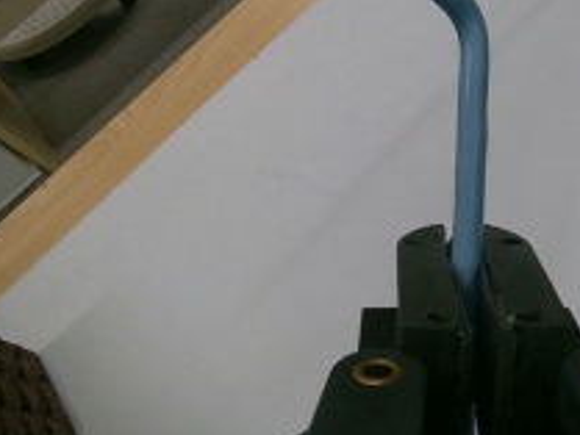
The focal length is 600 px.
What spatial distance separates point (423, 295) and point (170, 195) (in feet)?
1.045

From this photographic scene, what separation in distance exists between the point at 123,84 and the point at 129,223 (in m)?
1.320

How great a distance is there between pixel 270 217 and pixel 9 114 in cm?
143.4

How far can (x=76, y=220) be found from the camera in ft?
1.476

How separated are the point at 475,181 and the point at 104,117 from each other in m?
1.596

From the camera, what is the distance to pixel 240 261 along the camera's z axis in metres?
0.334

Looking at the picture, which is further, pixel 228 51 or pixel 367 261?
pixel 228 51

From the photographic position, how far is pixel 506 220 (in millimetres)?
268

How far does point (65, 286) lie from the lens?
39.3 centimetres

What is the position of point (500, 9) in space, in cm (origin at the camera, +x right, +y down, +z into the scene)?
(12.1, -12.0, 33.5)

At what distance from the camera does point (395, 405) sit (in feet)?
0.213

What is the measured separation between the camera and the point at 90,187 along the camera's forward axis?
463 millimetres

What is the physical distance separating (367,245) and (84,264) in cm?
18.8

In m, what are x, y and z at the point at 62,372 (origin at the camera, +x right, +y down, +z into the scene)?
(-0.124, 0.087, 0.357)

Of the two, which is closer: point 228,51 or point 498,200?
point 498,200

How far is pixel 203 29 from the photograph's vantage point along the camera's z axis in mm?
1585

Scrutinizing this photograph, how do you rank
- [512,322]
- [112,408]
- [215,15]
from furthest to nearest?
[215,15]
[112,408]
[512,322]

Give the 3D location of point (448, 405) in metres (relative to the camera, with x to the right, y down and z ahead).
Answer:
(0.021, 0.025, 0.077)

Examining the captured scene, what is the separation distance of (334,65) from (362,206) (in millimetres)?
110

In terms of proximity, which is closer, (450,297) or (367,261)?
(450,297)

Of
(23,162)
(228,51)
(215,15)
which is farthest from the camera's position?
(215,15)

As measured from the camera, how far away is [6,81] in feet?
6.316

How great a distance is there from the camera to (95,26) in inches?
72.83
